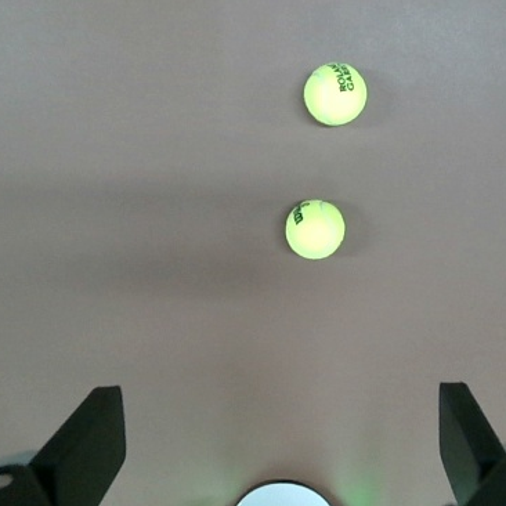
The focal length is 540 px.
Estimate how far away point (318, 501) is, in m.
0.709
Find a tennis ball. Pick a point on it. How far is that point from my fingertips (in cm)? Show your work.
Where the fingertips would meet: at (281, 393), depth ~ 16.4 cm
Tennis ball: at (315, 223), depth ~ 58.7 cm
Forward = object depth - fingertip depth = 58.7 - 16.4 = 42.3 cm
Right of the fingertips ~ 1.0 cm
Down from the fingertips ~ -3.3 cm
Straight-line distance = sqrt(forward**2 + right**2 + down**2) = sqrt(42.3**2 + 1.0**2 + (-3.3)**2) = 42.4 cm
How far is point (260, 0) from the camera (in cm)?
60.2
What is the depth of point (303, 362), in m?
0.683
